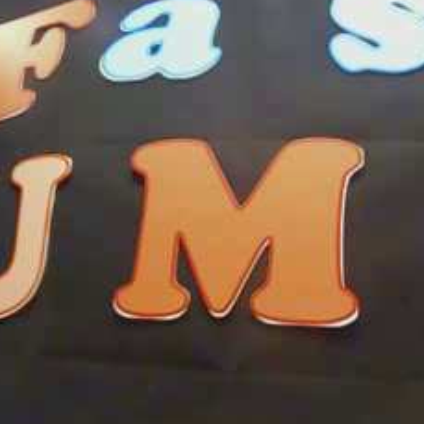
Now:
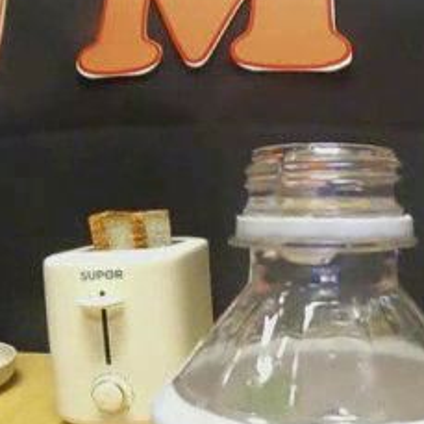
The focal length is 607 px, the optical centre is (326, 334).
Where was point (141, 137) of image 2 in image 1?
[171, 377]
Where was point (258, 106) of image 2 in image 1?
[274, 358]
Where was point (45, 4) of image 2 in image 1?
[85, 229]
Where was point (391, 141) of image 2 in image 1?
[392, 388]
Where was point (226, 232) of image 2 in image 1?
out of view
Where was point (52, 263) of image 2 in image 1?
out of view
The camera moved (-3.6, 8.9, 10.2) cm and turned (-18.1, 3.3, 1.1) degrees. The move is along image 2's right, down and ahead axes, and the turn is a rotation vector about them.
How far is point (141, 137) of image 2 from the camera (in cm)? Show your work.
Match in image 1: (171, 377)
Lens distortion: too large to triangulate
Depth by eye ~ 68.1 cm
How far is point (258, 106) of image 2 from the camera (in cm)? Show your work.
Match in image 1: (274, 358)
Lens distortion: too large to triangulate
Depth by eye ~ 66.7 cm
